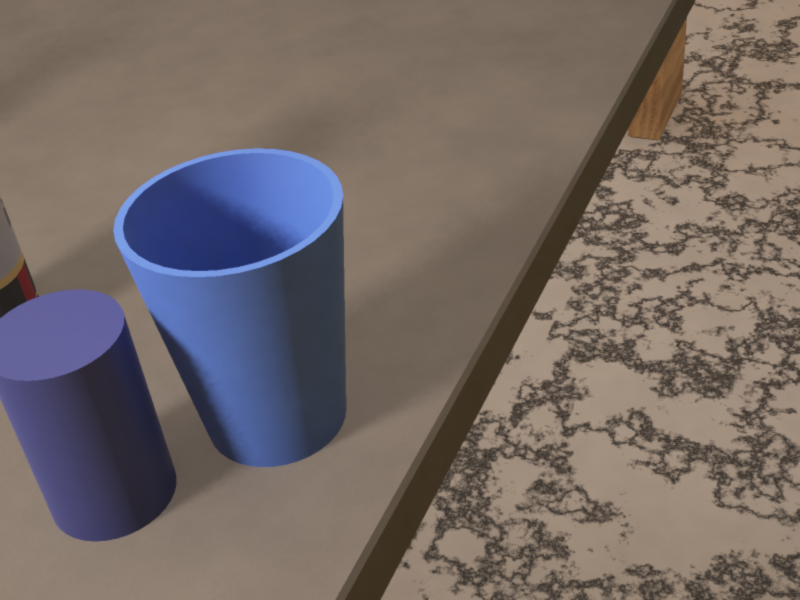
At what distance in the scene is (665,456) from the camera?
4.200ft

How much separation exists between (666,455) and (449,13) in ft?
2.45

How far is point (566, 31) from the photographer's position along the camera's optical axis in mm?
652

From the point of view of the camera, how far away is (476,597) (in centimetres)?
115.1

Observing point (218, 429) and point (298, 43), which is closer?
point (218, 429)

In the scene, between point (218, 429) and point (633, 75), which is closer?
point (218, 429)

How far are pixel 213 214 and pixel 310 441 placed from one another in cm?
8.8

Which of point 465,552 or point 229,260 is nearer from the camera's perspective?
point 229,260

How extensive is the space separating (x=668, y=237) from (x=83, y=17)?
1.07 m

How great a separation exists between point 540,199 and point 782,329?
3.351 feet

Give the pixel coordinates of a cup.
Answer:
(252,316)

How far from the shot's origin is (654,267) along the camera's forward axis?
5.134 ft

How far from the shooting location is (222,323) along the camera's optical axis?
342 millimetres

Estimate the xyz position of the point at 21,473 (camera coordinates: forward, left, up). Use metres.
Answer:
(0.404, 0.139, -0.064)

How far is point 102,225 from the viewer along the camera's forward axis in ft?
1.75

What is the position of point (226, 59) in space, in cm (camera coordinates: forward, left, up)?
(66.9, 10.6, 14.7)

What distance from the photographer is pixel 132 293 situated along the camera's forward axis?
487mm

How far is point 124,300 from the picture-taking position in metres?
0.48
